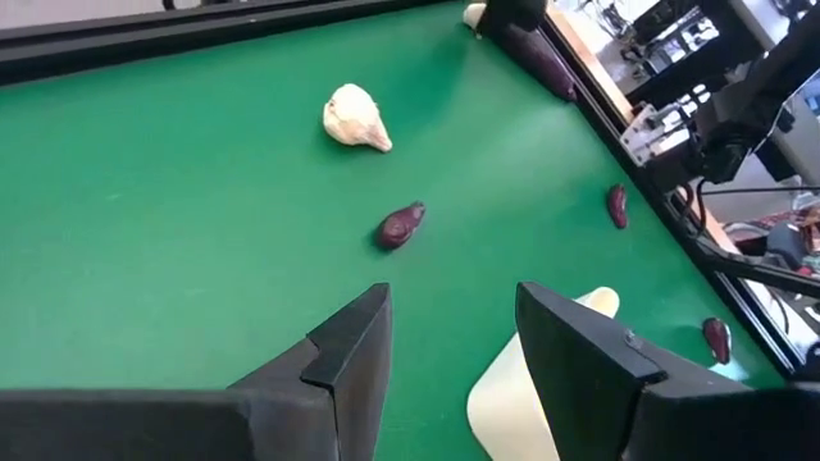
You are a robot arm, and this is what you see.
Measured left/right from the fingertips, the small purple vegetable located at (400,224) sits 21 mm to the left.
Moving straight along its axis, the tool tip reaches the level of the small purple vegetable located at (400,224) after 201 mm.
Relative to the gripper's fingertips, the whitish garlic bulb located at (354,126) is positioned 57 mm to the left, 25 mm up and 234 mm forward.
